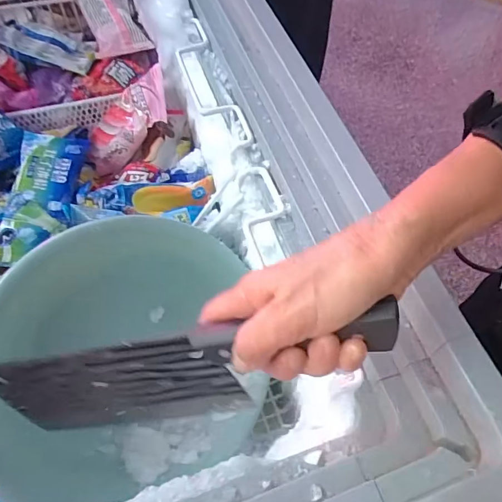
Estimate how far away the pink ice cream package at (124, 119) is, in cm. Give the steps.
Opposite edges: (159, 64), (99, 175)
True span ≈ 17.6 cm
Span in pixels = √((159 - 99)² + (175 - 64)²) = 126 px
Focal length ≈ 440 px
Depth = focal length · true span / span in pixels = 440 · 17.6 / 126 = 61.5 cm
